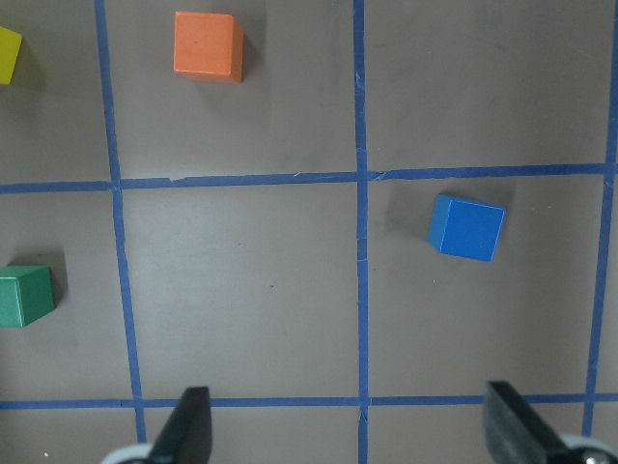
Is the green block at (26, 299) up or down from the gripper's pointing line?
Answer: It's down in the gripper's frame.
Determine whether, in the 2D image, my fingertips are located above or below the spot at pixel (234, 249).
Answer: The fingertips appear below the spot at pixel (234, 249) in the 2D image.
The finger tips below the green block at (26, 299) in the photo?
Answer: Yes.
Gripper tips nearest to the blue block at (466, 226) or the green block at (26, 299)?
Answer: It's the blue block.
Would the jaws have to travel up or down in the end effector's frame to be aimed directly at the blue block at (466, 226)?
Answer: Move the gripper up.
